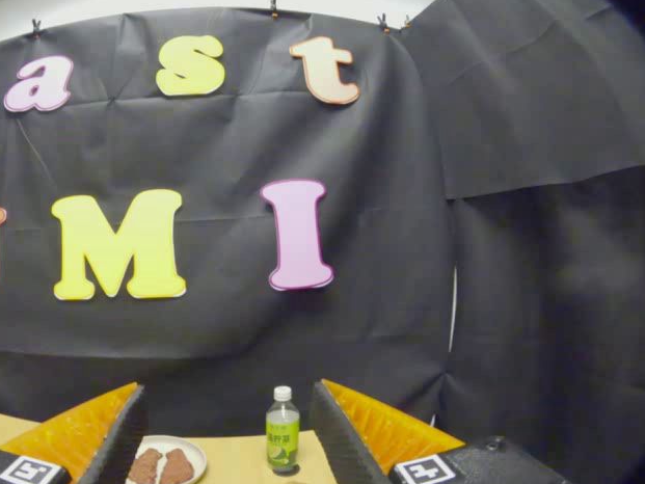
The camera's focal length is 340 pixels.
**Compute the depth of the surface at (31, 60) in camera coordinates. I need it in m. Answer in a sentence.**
The image puts the surface at (31, 60) at a depth of 0.604m.

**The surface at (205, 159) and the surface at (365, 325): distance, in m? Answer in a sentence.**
A straight line from the surface at (205, 159) to the surface at (365, 325) would be 0.652m long.

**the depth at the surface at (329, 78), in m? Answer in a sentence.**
The distance from the camera to the surface at (329, 78) comes out to 0.940m.

